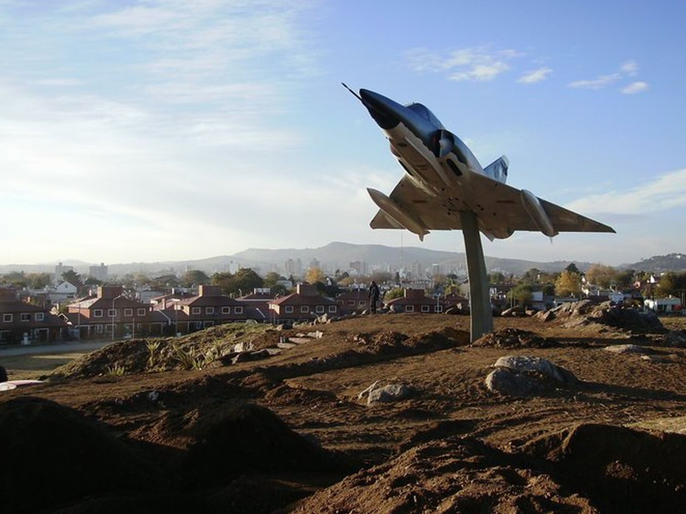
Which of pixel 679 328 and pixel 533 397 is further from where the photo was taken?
pixel 679 328

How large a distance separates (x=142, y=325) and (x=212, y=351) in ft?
108

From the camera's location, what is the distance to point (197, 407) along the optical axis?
782 cm

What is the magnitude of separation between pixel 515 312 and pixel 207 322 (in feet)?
109

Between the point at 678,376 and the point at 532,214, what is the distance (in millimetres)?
5812

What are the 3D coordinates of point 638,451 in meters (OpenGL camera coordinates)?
(2.27, -1.49, -5.21)

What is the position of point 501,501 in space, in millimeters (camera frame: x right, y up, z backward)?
(991, -1529, -4224)

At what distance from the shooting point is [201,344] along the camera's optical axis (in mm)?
26442

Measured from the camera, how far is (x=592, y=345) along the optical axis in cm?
1554

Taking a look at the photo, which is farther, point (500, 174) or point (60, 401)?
point (500, 174)

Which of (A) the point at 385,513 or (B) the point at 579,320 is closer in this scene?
(A) the point at 385,513

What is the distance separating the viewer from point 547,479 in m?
4.69

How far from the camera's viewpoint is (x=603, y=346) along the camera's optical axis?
15250 millimetres

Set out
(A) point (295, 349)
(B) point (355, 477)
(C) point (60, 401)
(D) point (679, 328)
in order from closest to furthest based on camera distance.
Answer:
1. (B) point (355, 477)
2. (C) point (60, 401)
3. (A) point (295, 349)
4. (D) point (679, 328)

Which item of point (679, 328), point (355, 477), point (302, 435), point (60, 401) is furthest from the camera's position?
point (679, 328)

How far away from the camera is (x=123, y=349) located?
22.8 m

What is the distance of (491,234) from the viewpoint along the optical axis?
63.3 feet

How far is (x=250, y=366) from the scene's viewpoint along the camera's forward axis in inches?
613

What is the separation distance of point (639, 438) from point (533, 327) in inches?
642

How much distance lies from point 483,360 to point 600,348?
319cm

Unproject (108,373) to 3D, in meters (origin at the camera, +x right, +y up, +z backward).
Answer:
(-7.00, -3.49, -20.16)

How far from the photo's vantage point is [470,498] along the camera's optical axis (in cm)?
430

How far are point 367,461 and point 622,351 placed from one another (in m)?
8.84
